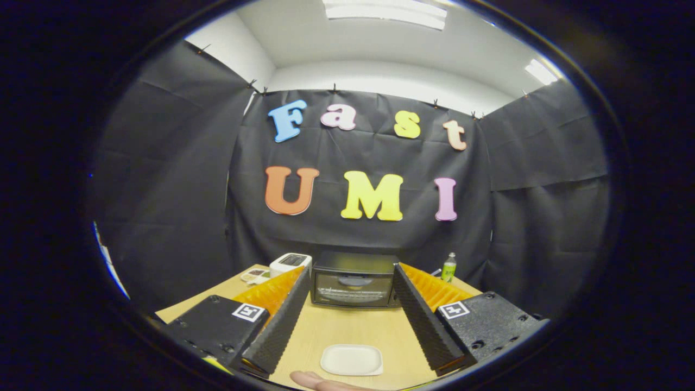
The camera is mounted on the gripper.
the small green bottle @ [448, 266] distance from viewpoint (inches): 25
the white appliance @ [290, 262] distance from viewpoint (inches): 23
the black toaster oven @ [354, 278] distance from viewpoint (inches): 19
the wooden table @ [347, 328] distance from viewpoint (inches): 15
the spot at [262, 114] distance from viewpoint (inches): 40
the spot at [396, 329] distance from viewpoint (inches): 15
